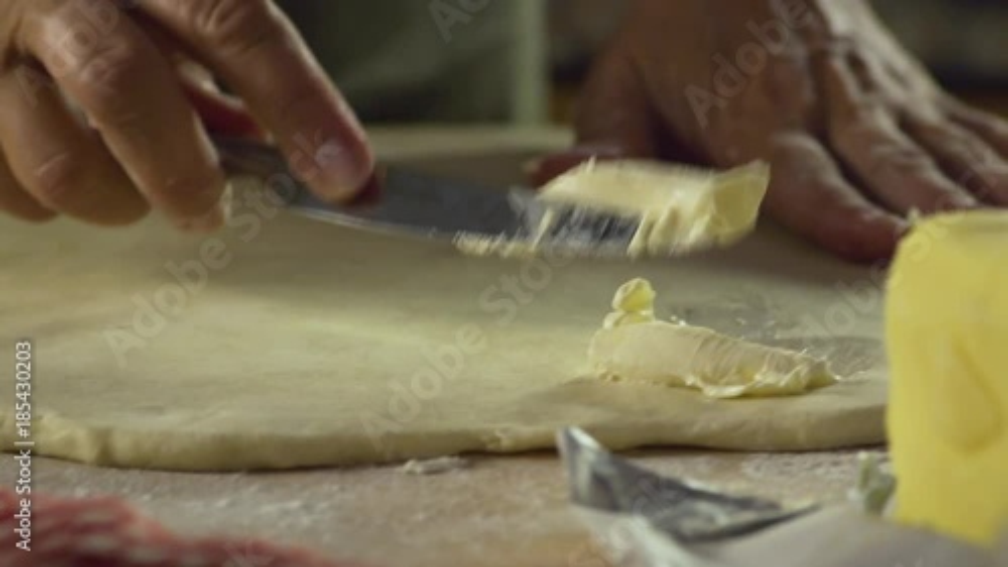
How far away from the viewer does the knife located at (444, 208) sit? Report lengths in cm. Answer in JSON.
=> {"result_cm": 69.0}
